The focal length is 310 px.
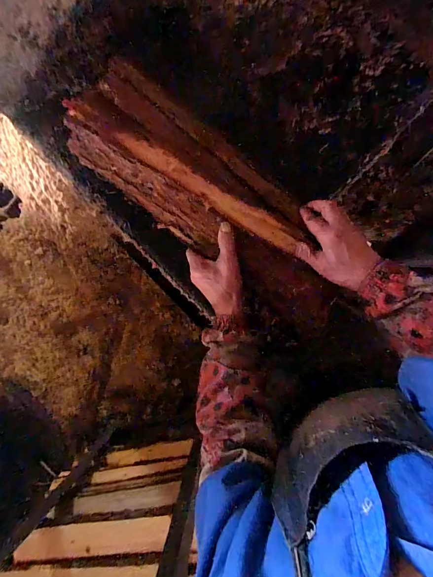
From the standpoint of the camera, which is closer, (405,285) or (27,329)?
(405,285)

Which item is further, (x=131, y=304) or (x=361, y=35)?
(x=131, y=304)

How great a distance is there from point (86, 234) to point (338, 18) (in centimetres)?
113.1

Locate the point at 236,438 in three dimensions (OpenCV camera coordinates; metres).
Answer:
(0.024, 0.183, 0.381)

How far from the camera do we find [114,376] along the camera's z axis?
140.9cm

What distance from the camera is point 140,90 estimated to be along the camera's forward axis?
0.484 meters

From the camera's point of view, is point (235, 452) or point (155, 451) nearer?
point (235, 452)

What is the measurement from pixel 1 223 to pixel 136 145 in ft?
4.408

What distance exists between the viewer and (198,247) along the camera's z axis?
19.45 inches

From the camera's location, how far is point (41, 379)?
141.7cm

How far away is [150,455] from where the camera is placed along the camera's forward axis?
3.579 feet

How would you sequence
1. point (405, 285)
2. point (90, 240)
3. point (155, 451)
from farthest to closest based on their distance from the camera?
point (90, 240) → point (155, 451) → point (405, 285)

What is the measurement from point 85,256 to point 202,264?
1.065m

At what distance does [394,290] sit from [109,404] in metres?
1.322

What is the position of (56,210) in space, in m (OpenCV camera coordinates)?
(-0.643, -0.314, 1.256)

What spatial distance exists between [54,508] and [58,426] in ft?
1.886

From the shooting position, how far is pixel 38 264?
4.694 feet

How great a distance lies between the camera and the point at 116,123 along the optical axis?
19.17 inches

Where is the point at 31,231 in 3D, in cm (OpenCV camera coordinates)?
(-81.8, -25.2, 137.9)

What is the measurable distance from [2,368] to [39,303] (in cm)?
32.8

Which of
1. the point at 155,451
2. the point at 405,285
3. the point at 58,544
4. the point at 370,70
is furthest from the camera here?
the point at 155,451

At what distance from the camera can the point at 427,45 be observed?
49.7 centimetres

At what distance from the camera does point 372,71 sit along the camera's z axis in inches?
20.56
